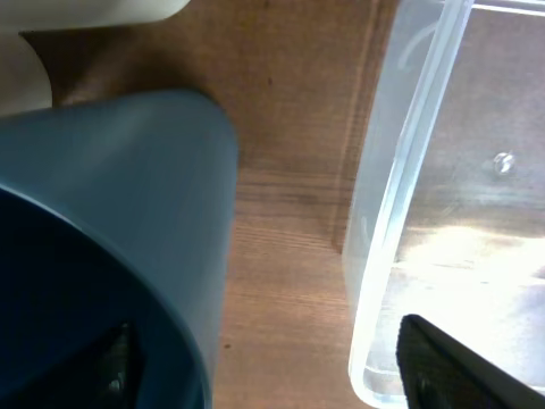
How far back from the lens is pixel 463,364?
2.7 inches.
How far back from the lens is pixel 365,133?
8.4 inches.
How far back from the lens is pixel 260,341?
10.9 inches.
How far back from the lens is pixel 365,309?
5.7 inches.
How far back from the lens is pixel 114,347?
3.4 inches.
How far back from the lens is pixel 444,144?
8.5 inches.
